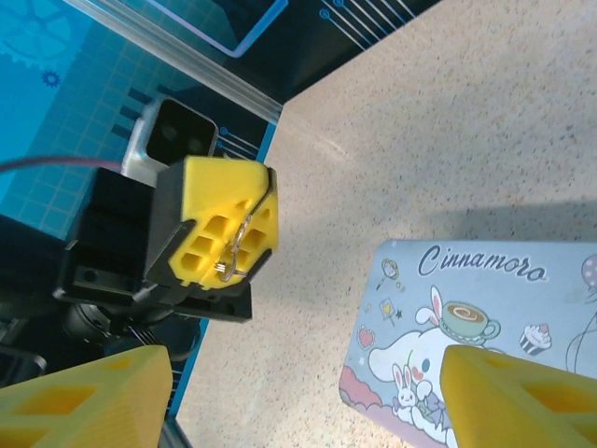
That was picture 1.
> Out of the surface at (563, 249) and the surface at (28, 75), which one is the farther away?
The surface at (28, 75).
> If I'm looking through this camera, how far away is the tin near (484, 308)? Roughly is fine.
21 cm.
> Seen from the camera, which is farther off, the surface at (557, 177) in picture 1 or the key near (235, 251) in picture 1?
The surface at (557, 177) in picture 1.
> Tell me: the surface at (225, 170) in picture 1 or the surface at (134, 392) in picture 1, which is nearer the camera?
The surface at (134, 392) in picture 1.
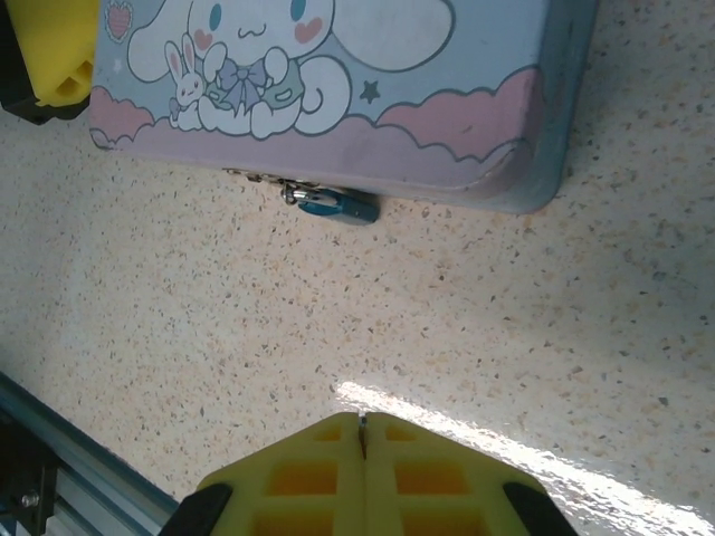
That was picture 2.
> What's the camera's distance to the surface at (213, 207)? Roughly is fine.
25 cm.
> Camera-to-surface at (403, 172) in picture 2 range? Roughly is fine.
10 cm.
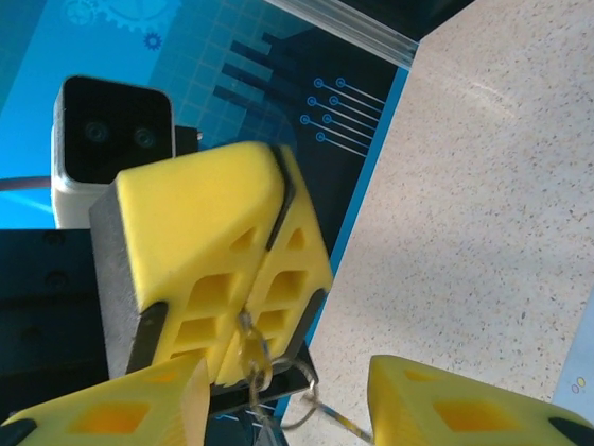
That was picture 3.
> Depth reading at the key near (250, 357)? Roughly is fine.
10 cm.
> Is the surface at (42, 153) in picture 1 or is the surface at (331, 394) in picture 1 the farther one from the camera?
The surface at (42, 153) in picture 1.
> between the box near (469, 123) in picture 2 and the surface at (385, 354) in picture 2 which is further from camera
The surface at (385, 354) in picture 2.
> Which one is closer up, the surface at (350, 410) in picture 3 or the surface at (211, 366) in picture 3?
The surface at (211, 366) in picture 3.
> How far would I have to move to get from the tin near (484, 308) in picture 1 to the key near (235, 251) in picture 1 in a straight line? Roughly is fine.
15 cm.
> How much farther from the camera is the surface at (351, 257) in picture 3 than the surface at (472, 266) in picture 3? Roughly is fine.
27 cm.
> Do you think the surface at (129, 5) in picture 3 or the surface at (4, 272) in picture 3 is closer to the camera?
The surface at (4, 272) in picture 3.
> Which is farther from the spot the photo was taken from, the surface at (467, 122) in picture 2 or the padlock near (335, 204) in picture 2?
The padlock near (335, 204) in picture 2.
